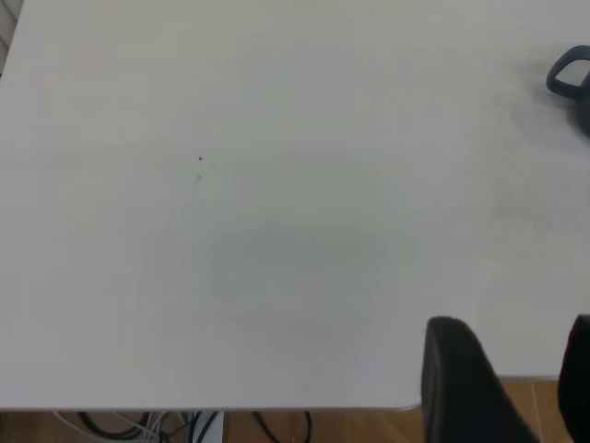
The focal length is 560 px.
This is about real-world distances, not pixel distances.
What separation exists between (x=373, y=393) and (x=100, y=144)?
363 millimetres

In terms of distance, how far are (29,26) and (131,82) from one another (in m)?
0.156

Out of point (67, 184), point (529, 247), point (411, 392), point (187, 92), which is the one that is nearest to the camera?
point (411, 392)

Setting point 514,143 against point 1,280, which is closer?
point 1,280

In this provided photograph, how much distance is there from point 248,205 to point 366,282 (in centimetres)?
13.6

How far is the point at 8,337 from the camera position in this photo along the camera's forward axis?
1.619 feet

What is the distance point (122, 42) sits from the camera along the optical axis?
2.096 feet

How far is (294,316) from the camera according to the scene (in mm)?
493

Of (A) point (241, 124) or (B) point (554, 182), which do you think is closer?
(B) point (554, 182)

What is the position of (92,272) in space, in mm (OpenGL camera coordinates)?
(-190, -40, -517)

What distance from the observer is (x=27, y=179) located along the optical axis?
0.564 m

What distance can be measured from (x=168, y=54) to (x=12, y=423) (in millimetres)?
1286

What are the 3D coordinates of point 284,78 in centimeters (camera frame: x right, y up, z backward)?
(-1.8, 16.1, -60.9)

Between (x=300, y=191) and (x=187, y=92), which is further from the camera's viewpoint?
(x=187, y=92)

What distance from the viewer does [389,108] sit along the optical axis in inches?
23.11

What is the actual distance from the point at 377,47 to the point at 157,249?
0.324 m

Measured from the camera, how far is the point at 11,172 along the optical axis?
0.568 meters

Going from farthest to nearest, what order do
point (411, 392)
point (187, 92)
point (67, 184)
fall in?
point (187, 92)
point (67, 184)
point (411, 392)

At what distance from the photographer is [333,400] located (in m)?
0.461

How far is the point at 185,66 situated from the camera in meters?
0.620

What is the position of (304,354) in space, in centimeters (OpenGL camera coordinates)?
(0.3, -10.7, -47.8)

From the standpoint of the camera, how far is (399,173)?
55.3 centimetres

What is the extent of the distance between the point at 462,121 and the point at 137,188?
33.2cm
